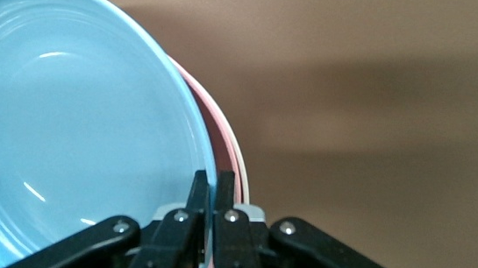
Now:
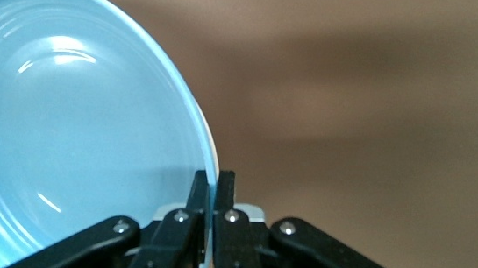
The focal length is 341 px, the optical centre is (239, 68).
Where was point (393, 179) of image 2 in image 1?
[421, 216]
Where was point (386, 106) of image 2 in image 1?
[415, 143]
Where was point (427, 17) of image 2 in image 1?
[457, 58]
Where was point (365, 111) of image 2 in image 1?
[394, 147]
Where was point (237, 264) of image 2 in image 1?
on the gripper
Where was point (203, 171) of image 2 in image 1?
on the gripper
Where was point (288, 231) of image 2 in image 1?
on the gripper
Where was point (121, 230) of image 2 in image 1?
on the gripper
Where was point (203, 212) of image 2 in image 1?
on the gripper
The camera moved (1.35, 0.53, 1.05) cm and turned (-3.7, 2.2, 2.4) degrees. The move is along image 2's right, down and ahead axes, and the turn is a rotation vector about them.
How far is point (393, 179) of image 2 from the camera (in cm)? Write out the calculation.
Match in image 1: (421, 216)
Lens distortion: small
Corrected for the turn = (421, 216) rotated by (3.7, -2.2, -2.4) degrees = (406, 181)
Parallax in x = 406 - 393 = 13 px
Pixels from centre = 406 - 239 = 167 px
Depth = (focal length · move right - pixels from centre · move ahead) / parallax = (341 · 1.35 - 167 · 1.05) / 13 = (460.35 - 175.35) / 13 = 285 / 13 = 21.9 cm
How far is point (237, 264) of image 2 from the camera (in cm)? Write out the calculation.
Match in image 1: it moves with the camera, so can't triangulate
Depth by eye ≈ 8.7 cm
